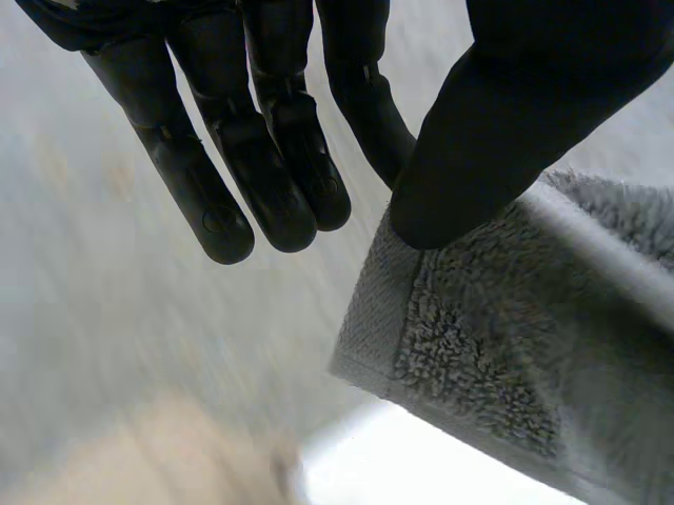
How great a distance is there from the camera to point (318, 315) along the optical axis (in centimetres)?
53.0

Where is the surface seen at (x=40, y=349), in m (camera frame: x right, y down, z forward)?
(-0.321, 0.101, 0.442)

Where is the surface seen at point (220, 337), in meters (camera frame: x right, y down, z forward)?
(-0.140, 0.097, 0.494)

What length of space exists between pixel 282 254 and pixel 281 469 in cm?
26.6

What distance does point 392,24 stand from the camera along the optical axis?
0.589m

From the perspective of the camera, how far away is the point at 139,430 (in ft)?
1.519

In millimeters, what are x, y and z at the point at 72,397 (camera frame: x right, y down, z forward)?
(-290, 154, 447)

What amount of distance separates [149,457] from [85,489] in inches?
2.68

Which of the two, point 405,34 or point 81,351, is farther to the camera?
point 405,34

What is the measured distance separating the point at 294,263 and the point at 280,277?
2.5 centimetres

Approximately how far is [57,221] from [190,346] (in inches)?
7.94

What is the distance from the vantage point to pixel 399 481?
1.284 feet

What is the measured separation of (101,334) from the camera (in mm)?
459

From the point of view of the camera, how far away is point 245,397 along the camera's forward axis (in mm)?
498

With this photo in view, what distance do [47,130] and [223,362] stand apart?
328 millimetres

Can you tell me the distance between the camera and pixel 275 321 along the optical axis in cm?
51.4

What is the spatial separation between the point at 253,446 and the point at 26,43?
1.734 feet

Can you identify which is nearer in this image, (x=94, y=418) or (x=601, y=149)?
(x=94, y=418)

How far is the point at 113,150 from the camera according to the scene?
0.474m

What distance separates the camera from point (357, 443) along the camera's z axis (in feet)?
1.622
